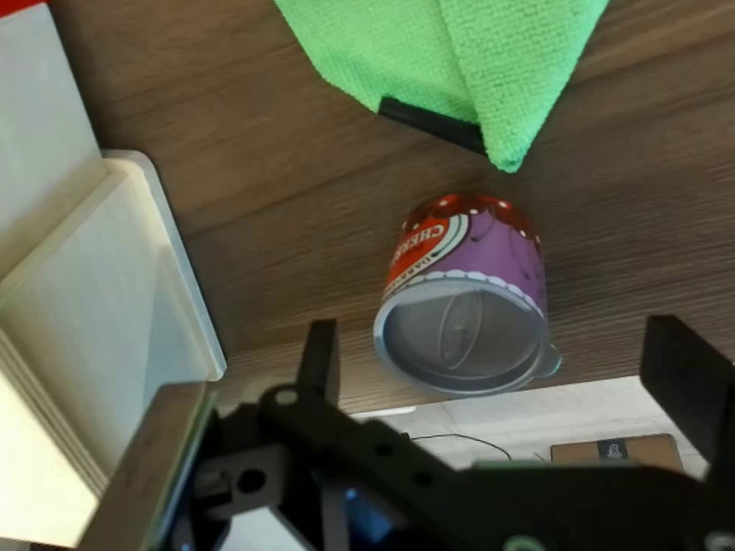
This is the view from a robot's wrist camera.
[request] distance camera the surface at (290, 191)
(Unit: m) Answer in JSON.
[reply] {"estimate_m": 0.250}
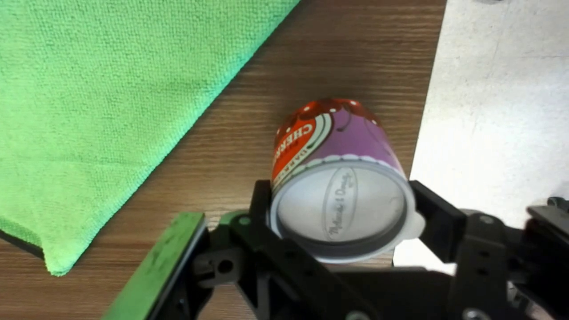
[request] distance camera the surface at (177, 195)
(Unit: m) Answer in JSON.
[reply] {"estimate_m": 0.224}
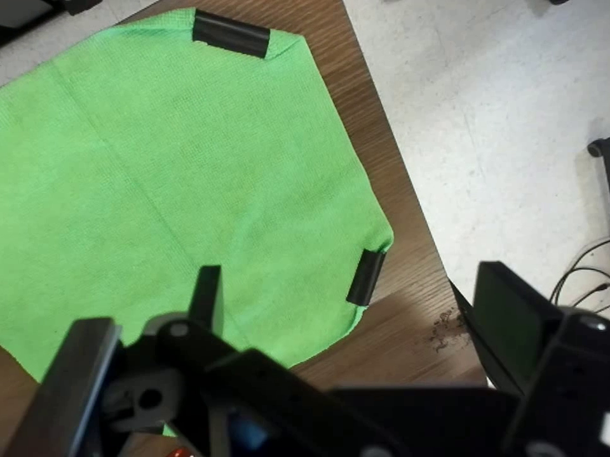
[request] distance camera the surface at (516, 84)
(Unit: m) Answer in JSON.
[reply] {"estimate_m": 1.240}
